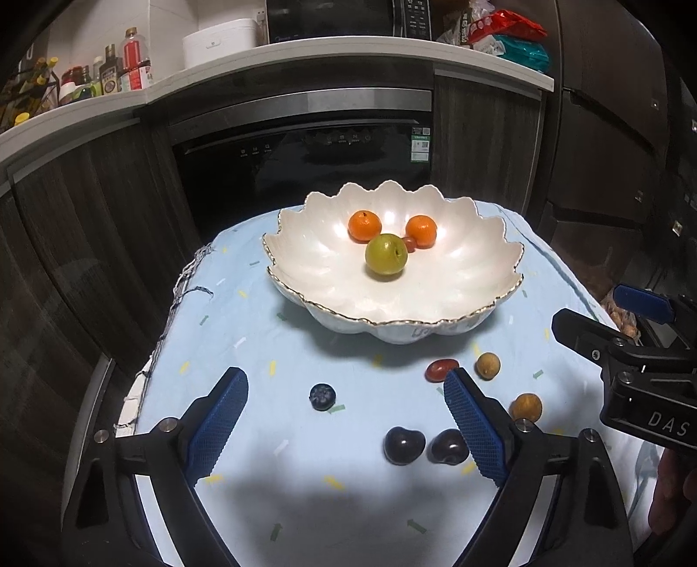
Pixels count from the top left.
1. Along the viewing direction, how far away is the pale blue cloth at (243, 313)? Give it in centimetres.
28.3 cm
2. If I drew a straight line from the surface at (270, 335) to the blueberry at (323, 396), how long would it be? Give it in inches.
3.7 in
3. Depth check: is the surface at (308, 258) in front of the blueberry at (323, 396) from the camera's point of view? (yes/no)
No
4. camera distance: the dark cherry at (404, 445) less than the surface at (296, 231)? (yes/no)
Yes
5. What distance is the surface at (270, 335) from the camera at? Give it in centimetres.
26.0 cm
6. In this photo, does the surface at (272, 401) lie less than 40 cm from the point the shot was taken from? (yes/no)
Yes
